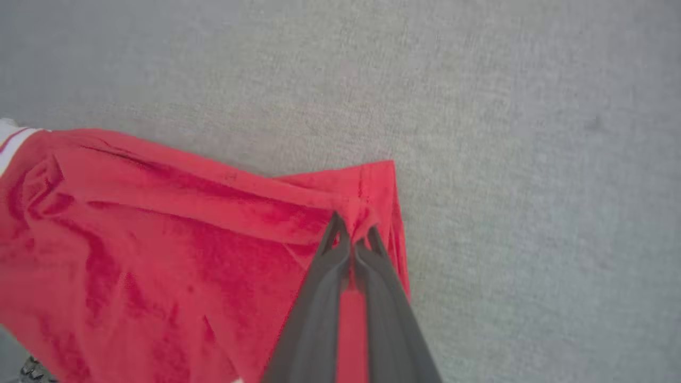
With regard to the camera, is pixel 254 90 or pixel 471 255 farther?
pixel 254 90

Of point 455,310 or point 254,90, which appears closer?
point 455,310

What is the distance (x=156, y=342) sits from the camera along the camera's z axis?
0.485ft

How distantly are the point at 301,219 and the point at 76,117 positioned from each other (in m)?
0.22

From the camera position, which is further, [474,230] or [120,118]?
[120,118]

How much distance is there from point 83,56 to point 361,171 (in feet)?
0.88

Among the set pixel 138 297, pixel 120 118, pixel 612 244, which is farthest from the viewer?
pixel 120 118

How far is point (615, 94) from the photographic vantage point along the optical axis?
144 mm

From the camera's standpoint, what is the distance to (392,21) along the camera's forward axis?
0.17m

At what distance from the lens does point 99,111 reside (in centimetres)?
20.1

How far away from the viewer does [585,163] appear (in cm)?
14.0

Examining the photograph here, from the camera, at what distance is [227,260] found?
0.511ft

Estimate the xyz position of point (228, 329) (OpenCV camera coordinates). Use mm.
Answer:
(-63, 79, 145)

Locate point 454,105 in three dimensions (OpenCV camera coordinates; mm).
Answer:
(67, -50, 156)

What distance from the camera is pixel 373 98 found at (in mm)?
164

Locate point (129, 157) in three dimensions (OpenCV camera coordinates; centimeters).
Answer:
(-14.0, -2.1, 17.0)

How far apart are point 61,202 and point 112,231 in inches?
1.97

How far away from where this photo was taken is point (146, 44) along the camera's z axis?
205 mm

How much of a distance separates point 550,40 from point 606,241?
0.12m

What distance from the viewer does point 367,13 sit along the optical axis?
177 mm

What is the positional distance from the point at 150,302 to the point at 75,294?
0.184ft

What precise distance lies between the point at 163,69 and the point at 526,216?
26.6cm

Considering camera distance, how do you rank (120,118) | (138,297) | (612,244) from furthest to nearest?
(120,118) → (138,297) → (612,244)
